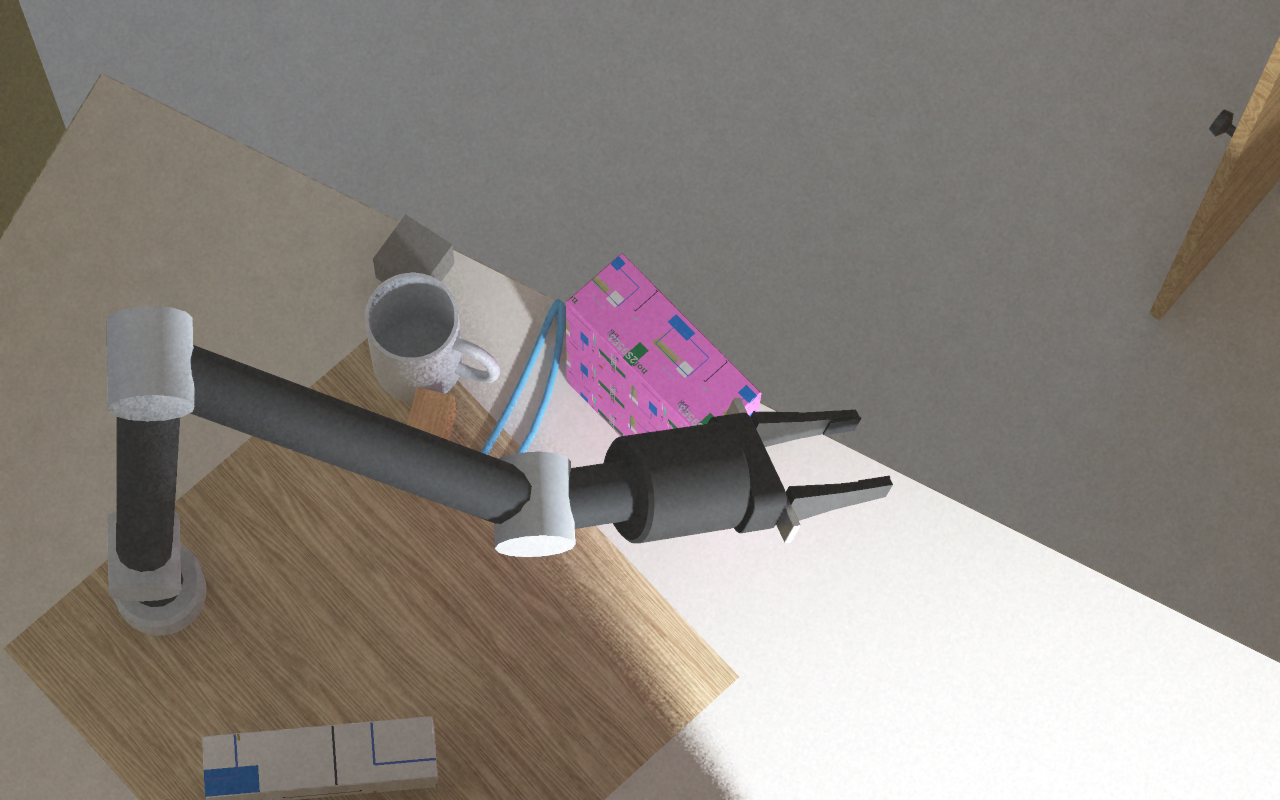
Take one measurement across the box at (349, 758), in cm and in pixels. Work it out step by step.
Physical size ≈ 17.5 cm
Edges: (204, 772), (435, 751)
Size in the image = √((435 - 204)² + (772 - 751)²) = 232 px
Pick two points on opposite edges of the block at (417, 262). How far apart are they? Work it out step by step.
Physical size ≈ 5.4 cm
Edges: (385, 241), (441, 279)
Size in the image = √((441 - 385)² + (279 - 241)²) = 68 px
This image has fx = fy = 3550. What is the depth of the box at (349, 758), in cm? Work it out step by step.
Distance from the camera = focal length × physical size / size in the image = 3550 × 17.5 / 232 = 267.8 cm
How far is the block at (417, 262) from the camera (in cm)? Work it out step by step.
Distance from the camera = focal length × physical size / size in the image = 3550 × 5.4 / 68 = 281.9 cm
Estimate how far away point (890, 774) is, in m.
2.727
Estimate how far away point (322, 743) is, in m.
2.688
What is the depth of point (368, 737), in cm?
269.0
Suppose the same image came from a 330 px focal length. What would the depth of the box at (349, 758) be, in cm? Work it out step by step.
Distance from the camera = focal length × physical size / size in the image = 330 × 17.5 / 232 = 24.9 cm
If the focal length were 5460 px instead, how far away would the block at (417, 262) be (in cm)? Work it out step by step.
Distance from the camera = focal length × physical size / size in the image = 5460 × 5.4 / 68 = 433.6 cm
